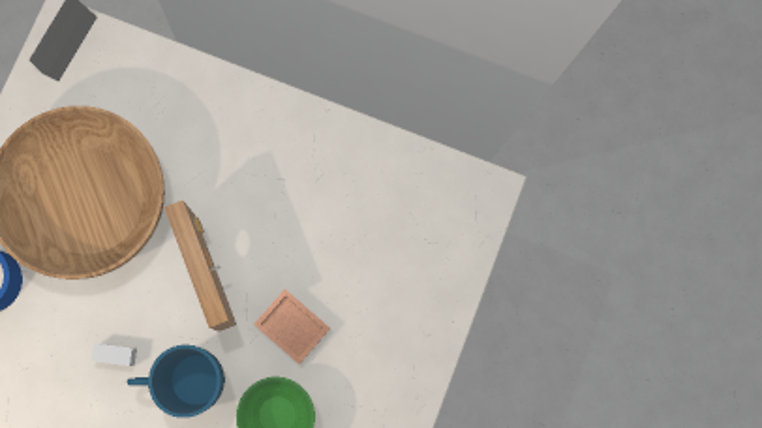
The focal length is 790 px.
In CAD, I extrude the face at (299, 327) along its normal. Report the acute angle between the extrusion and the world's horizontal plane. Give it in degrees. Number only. 89
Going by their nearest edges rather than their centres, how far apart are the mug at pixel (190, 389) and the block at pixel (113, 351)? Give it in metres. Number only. 0.022
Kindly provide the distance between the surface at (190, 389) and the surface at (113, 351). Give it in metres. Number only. 0.117
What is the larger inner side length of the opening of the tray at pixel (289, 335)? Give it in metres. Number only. 0.070
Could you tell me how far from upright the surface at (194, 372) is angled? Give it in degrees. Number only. 90
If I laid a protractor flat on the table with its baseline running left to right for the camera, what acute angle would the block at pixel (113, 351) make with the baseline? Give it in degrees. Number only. 6
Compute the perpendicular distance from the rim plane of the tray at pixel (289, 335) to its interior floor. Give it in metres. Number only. 0.011
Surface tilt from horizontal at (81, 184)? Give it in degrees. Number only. 0
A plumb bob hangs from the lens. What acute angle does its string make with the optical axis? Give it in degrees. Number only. 12
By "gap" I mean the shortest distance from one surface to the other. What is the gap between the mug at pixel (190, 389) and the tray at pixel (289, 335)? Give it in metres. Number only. 0.068
